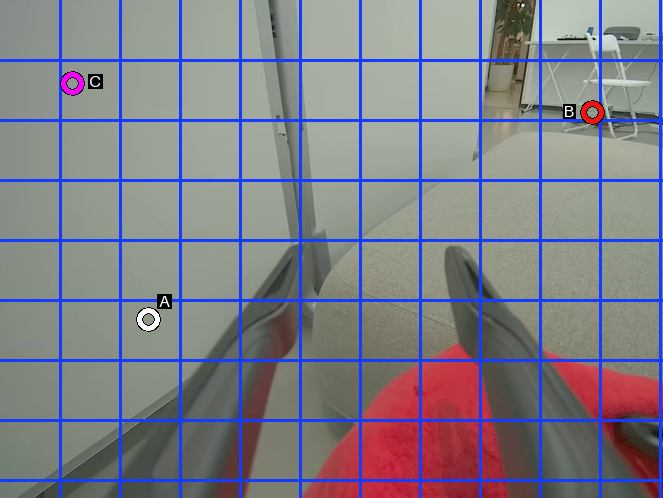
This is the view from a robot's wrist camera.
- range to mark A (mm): 564
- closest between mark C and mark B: mark C
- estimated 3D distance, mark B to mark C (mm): 4047
